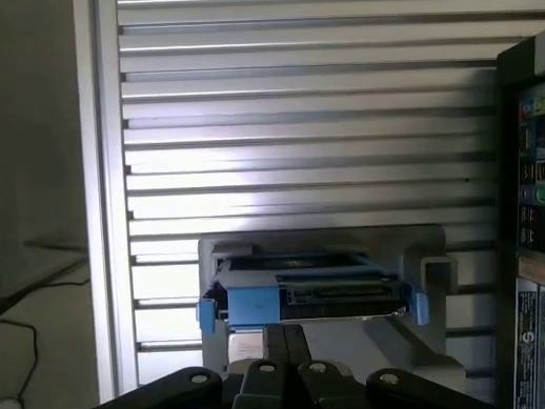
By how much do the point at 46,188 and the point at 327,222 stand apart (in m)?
1.05

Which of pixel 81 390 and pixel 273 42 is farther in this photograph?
pixel 81 390

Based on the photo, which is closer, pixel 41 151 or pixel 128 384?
pixel 128 384

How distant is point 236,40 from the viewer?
35.5cm

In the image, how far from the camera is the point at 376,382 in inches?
3.97

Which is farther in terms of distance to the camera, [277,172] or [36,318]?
[36,318]

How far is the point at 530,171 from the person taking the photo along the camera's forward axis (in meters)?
0.34

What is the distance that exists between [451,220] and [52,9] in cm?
122.3

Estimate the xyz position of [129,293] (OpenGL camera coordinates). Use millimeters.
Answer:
(-126, -79, -360)

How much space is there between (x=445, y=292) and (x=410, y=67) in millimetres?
199

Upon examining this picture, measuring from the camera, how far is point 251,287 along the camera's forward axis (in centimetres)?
20.8

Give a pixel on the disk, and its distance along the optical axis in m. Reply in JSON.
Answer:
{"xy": [307, 293], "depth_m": 0.213}

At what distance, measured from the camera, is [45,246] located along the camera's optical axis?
1.16 m

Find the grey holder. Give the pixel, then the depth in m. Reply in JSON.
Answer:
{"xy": [422, 259], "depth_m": 0.331}

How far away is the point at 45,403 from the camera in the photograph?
46.90 inches

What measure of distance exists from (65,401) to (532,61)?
138.5 centimetres

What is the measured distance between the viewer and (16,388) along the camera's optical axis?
1187mm

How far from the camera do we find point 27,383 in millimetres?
1187

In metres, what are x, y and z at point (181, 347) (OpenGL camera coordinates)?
(-0.082, -0.128, -0.365)
